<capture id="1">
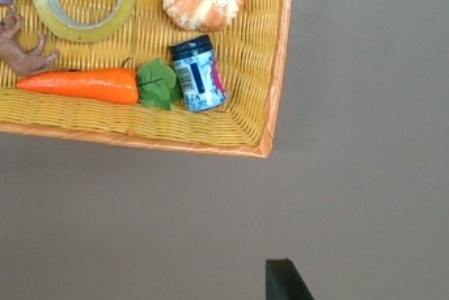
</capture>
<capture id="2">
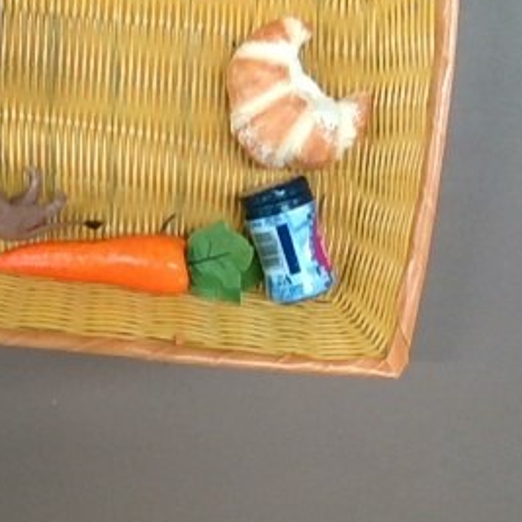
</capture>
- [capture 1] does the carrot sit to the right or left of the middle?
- Left
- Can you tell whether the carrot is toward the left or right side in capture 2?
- Left
